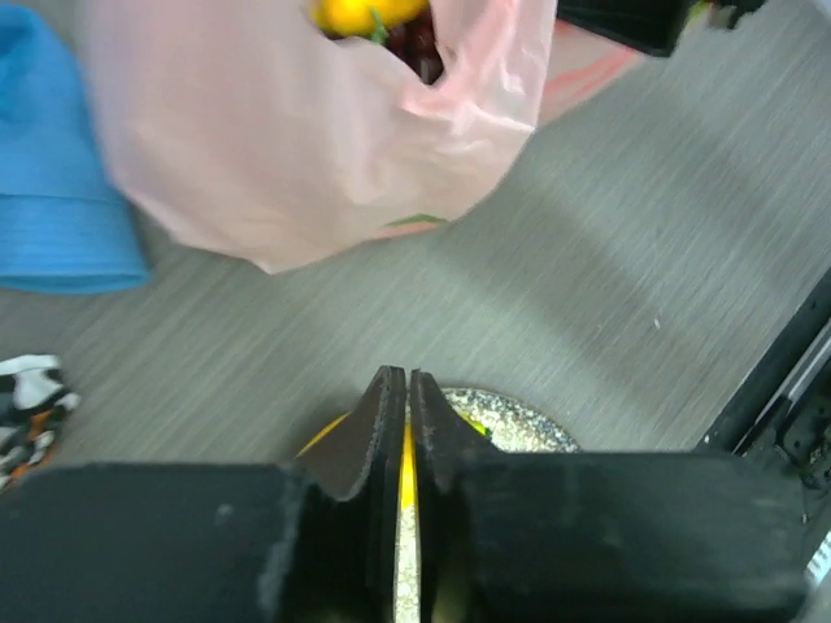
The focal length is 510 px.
Distance from the fingertips to the blue cloth at x=68, y=227: 27.9 cm.
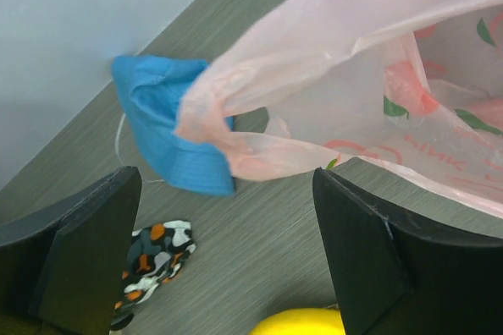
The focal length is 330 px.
Distance from the fingertips to the blue cloth at x=152, y=83: 33.4 cm.
